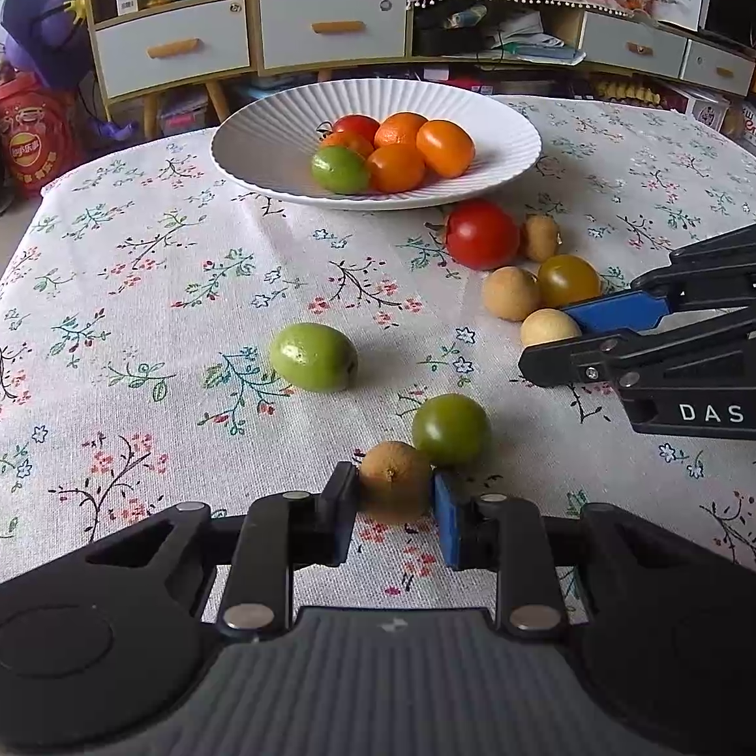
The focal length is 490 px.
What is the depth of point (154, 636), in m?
0.050
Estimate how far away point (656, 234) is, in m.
0.293
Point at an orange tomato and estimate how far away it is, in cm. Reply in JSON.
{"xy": [449, 151], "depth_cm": 26.4}
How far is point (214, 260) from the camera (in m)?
0.255
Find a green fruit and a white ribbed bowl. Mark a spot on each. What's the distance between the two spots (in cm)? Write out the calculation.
Green fruit: pixel (315, 357), depth ≈ 18.4 cm
White ribbed bowl: pixel (264, 145), depth ≈ 29.9 cm
Gap across the image ≈ 15.7 cm
Depth gap = 29.9 - 18.4 = 11.5 cm
Total distance = sqrt(gap across the image^2 + depth gap^2) = sqrt(15.7^2 + 11.5^2) = 19.5 cm
